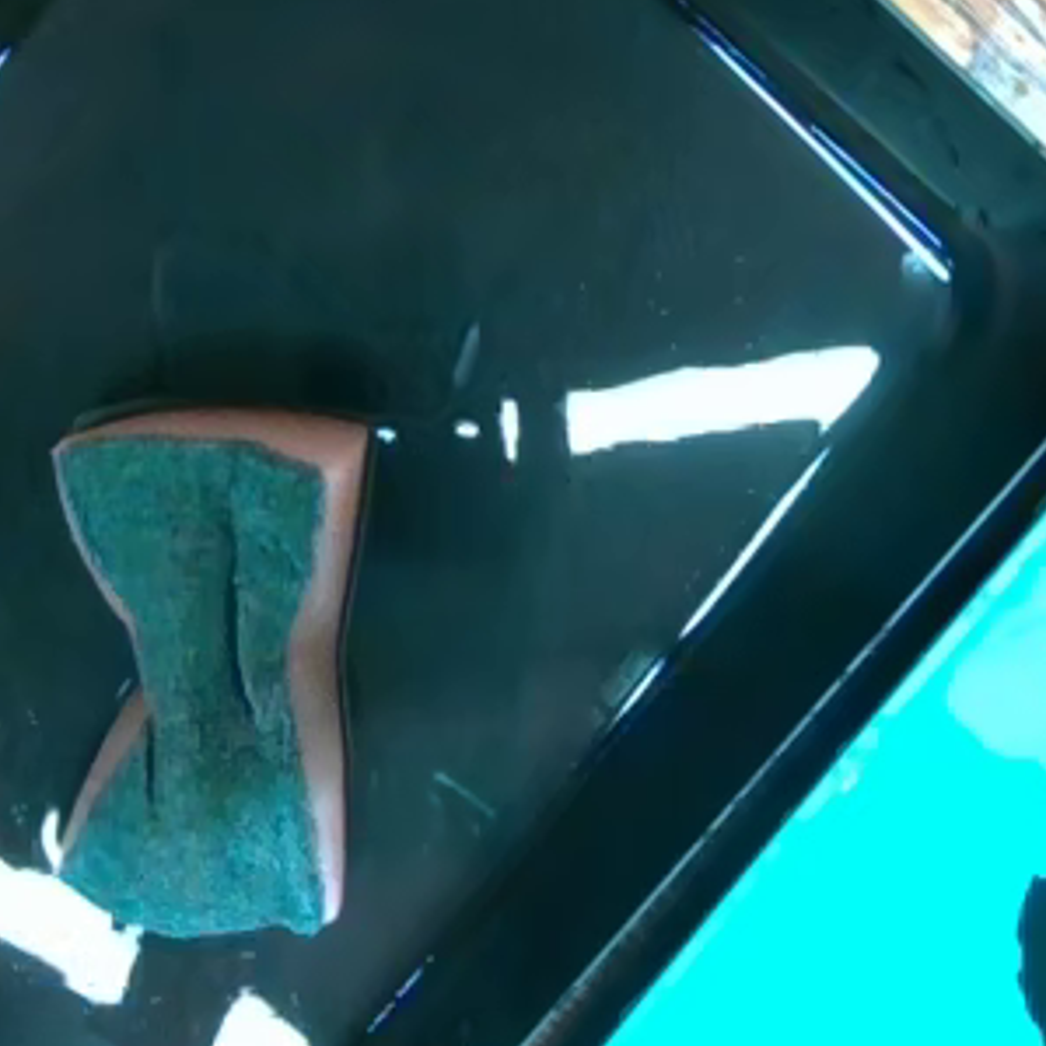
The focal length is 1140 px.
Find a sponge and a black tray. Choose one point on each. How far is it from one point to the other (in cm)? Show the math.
Sponge: pixel (208, 673), depth ~ 19.4 cm
Black tray: pixel (830, 110), depth ~ 21.0 cm
Difference across the image ~ 15.1 cm
Depth difference = 21.0 - 19.4 = 1.6 cm
Distance = sqrt(difference across the image**2 + depth difference**2) = sqrt(15.1**2 + 1.6**2) = 15.2 cm
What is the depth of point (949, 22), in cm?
21.4
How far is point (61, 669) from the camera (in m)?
0.221
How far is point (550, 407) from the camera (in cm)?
21.9
